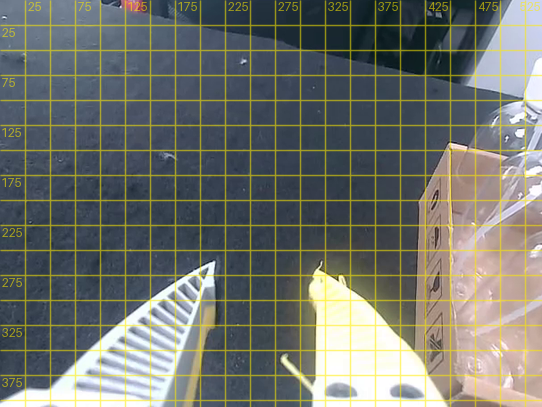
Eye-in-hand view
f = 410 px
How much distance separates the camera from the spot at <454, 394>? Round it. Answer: Approximately 0.15 m
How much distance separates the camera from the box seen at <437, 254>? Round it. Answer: Approximately 0.22 m
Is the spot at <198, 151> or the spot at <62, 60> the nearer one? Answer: The spot at <198, 151>
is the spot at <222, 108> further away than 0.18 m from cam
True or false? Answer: True
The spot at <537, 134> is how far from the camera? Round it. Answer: Approximately 0.19 m
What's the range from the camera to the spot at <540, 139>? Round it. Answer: Approximately 0.19 m
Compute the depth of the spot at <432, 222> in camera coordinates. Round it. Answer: Approximately 0.25 m
